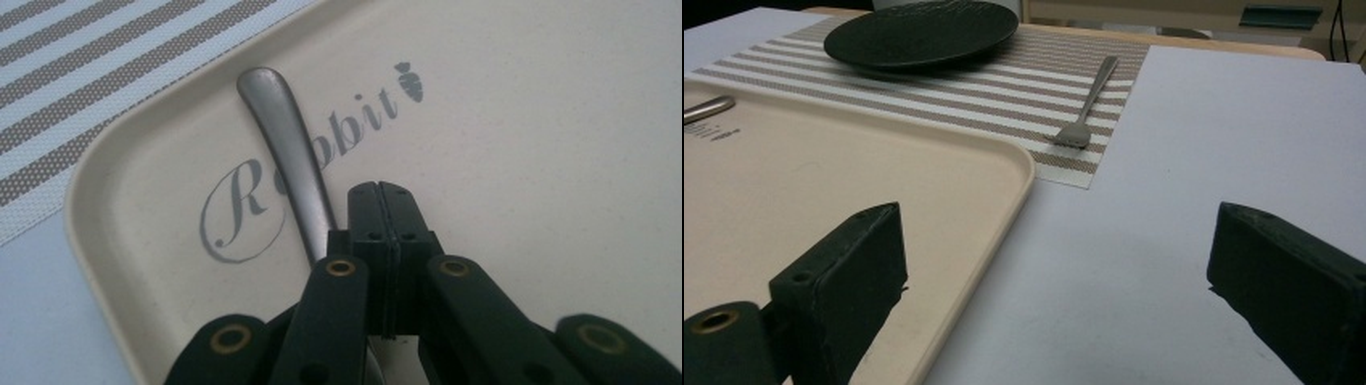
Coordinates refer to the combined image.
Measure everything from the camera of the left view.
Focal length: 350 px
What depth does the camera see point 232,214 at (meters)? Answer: Point 232,214 sits about 0.12 m away.
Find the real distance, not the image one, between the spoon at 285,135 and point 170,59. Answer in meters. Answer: About 0.07 m, straight-line.
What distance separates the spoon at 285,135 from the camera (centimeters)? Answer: Approximately 12 cm.
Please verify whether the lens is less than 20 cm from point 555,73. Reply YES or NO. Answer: YES.
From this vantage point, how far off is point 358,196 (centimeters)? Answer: Approximately 9 cm.
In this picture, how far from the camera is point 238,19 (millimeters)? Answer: Approximately 155 mm.
